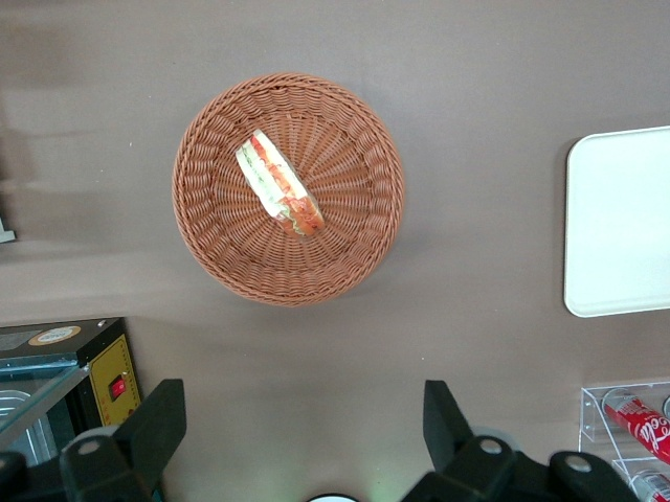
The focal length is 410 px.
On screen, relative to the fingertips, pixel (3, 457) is lower.
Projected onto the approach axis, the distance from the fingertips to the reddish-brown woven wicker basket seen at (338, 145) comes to 0.406 m.
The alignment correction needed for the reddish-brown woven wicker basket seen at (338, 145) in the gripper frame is 0.016 m right and 0.135 m up.
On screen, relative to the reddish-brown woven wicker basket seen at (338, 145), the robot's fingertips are lower.
